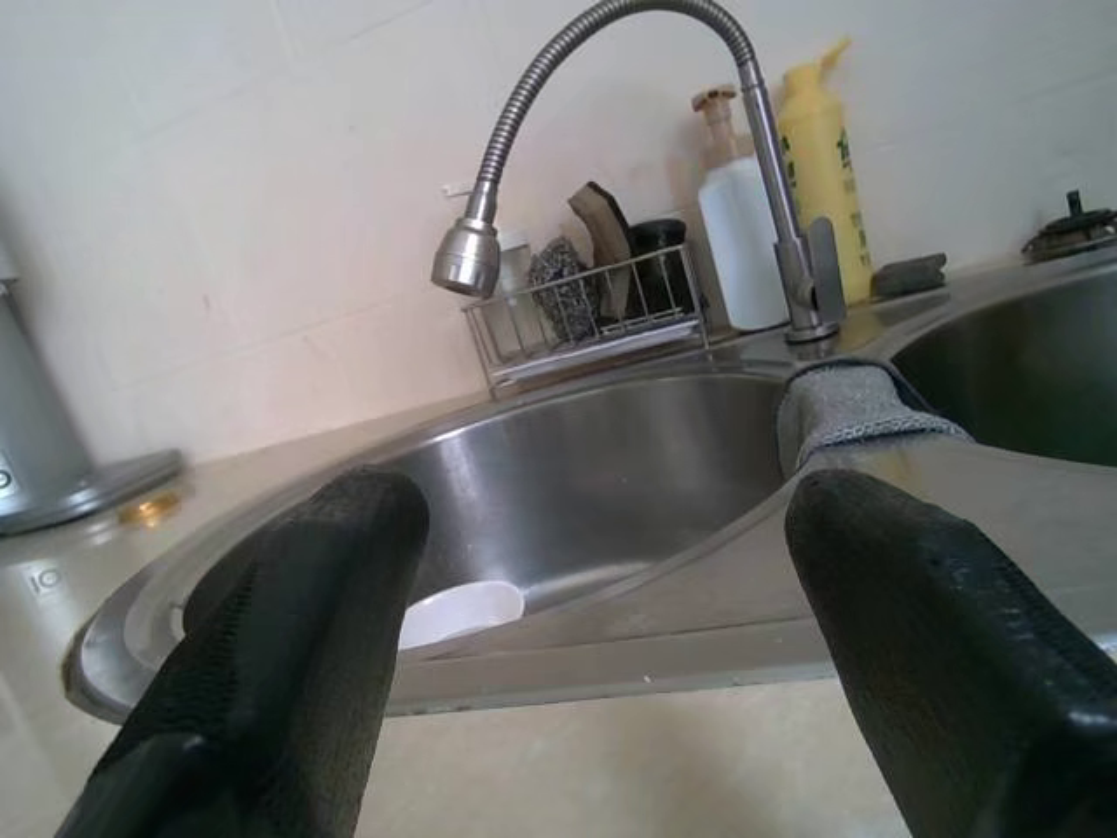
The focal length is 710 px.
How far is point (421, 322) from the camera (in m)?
0.695
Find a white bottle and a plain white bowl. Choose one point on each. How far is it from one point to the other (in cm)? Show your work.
White bottle: pixel (730, 196), depth ≈ 53.5 cm
Plain white bowl: pixel (475, 606), depth ≈ 54.2 cm
Gap in the image plane ≈ 36.5 cm
Depth gap = 54.2 - 53.5 = 0.7 cm
Straight-line distance = √(gap in the image plane² + depth gap²) = √(36.5² + 0.7²) = 36.5 cm
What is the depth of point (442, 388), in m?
0.711
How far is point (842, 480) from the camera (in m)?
0.096
